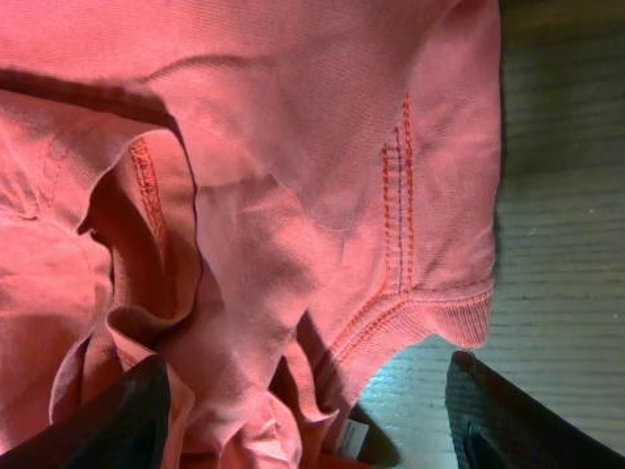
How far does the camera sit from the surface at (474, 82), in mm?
Around 102 mm.
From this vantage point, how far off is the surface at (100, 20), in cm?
Around 11.3 cm.
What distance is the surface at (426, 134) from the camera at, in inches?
Around 4.3 in.
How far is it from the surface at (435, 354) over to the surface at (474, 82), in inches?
Around 3.8 in.
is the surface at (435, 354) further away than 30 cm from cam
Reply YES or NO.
NO.
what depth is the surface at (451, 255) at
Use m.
Around 0.124 m.
